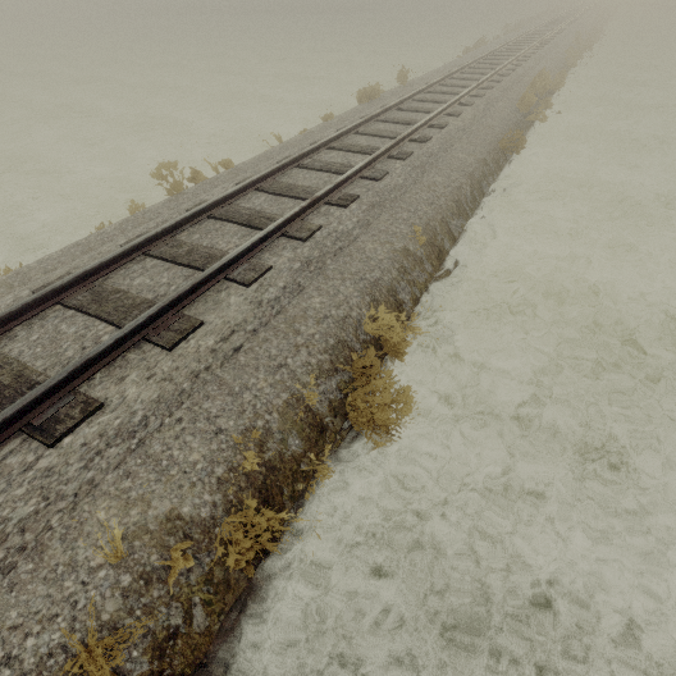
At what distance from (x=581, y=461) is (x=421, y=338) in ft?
8.41

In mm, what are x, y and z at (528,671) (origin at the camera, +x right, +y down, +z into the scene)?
(1500, 2623, 3197)

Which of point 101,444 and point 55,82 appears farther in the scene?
point 55,82

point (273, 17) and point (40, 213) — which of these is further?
point (273, 17)

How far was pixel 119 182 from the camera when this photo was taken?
38.9 feet

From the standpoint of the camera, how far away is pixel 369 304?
5.61m

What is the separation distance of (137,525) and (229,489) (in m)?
0.74

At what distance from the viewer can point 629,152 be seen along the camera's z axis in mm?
13075

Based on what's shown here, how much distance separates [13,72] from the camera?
25482 millimetres

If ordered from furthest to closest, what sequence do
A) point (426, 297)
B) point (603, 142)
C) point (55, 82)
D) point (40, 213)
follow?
1. point (55, 82)
2. point (603, 142)
3. point (40, 213)
4. point (426, 297)

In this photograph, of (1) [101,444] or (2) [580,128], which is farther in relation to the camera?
(2) [580,128]

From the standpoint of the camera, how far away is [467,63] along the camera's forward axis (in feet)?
58.5

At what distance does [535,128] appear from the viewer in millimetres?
13961

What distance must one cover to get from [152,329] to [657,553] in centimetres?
572

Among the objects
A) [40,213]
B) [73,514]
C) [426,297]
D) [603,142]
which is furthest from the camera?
[603,142]

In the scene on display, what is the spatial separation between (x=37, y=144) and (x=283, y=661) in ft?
58.9

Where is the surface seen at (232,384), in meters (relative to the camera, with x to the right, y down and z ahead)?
(-1.13, 0.50, 4.43)

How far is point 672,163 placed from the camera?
1228 cm

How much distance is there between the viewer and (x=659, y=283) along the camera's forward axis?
7483 millimetres

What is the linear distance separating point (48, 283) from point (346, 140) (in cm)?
770

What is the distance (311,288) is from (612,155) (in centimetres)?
1275

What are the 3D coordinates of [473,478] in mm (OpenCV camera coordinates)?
(1501, 1550, 4502)
